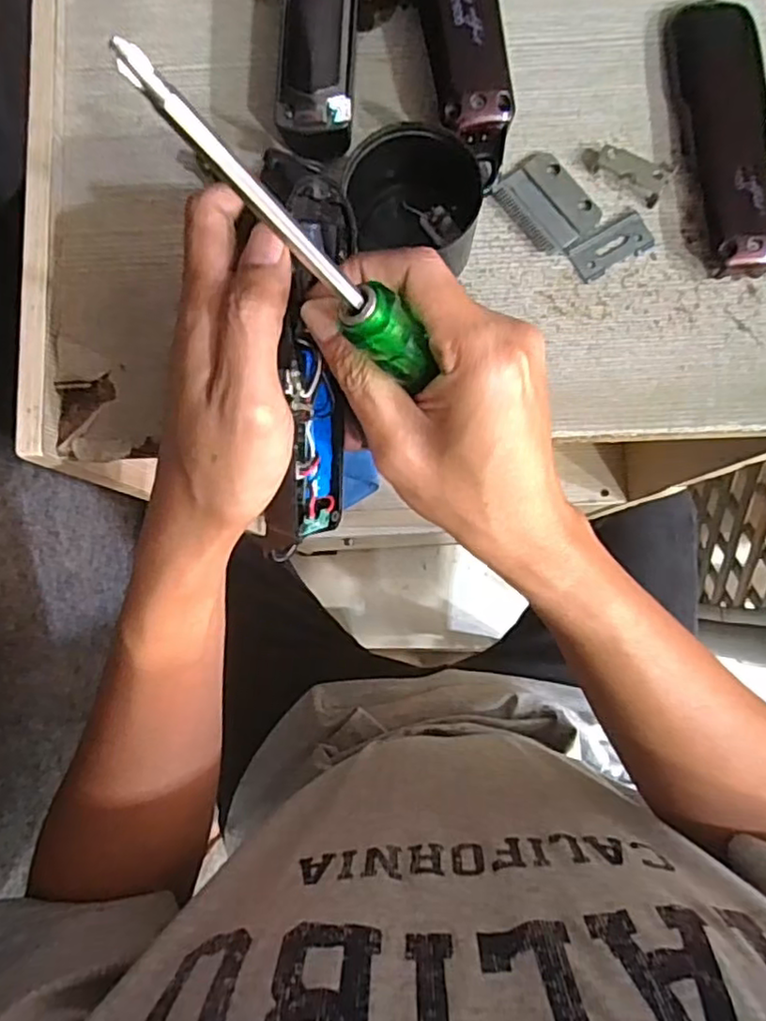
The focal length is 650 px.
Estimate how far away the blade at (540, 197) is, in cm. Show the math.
Opposite edges: (514, 165), (581, 242)
Real size ≈ 5.0 cm
Size in the image = √((581 − 514)² + (242 − 165)²) = 102 px
Depth = focal length × real size / size in the image = 650 × 5.0 / 102 = 31.9 cm
